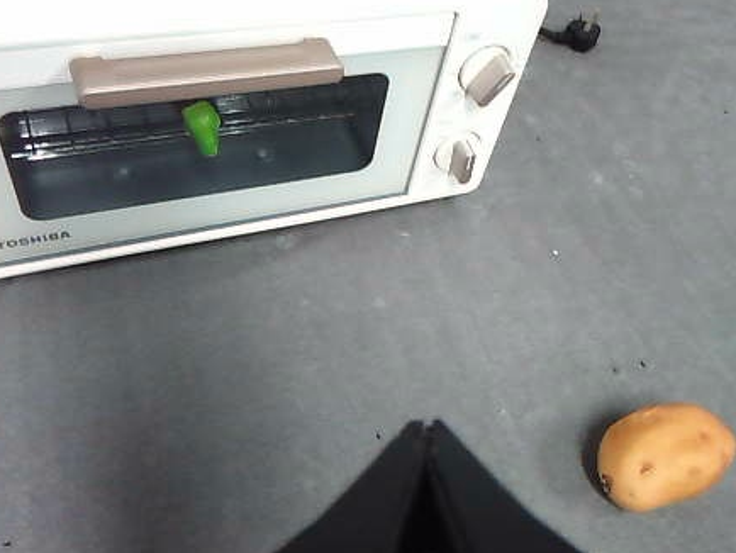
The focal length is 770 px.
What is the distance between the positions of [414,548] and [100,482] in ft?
1.324

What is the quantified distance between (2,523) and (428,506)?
1.343 feet

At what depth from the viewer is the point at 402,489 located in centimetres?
10.2

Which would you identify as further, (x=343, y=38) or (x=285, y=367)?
(x=285, y=367)

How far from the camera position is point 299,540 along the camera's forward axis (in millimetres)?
90

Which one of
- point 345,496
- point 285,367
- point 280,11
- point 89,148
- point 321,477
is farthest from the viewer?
point 285,367

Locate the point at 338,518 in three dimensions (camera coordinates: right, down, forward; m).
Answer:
(-0.004, 0.030, 0.095)

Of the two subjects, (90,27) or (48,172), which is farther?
(48,172)

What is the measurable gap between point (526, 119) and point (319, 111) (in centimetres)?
28.7

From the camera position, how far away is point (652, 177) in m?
0.698

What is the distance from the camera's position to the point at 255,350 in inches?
20.91

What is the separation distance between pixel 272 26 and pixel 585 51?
48.4 cm

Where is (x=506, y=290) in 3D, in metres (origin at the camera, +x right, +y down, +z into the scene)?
(0.108, 0.011, 0.594)

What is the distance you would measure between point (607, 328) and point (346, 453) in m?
0.232

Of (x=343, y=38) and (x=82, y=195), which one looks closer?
(x=343, y=38)

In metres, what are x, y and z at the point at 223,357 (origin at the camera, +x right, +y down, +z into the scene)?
(-0.097, 0.054, 0.525)

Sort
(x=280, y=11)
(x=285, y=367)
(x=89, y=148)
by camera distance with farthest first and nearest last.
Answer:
(x=285, y=367) → (x=89, y=148) → (x=280, y=11)

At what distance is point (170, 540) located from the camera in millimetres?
451

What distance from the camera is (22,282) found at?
539mm

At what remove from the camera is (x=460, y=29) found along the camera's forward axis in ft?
1.524

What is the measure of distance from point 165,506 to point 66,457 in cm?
6.6

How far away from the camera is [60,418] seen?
1.590ft

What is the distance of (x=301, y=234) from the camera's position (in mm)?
597
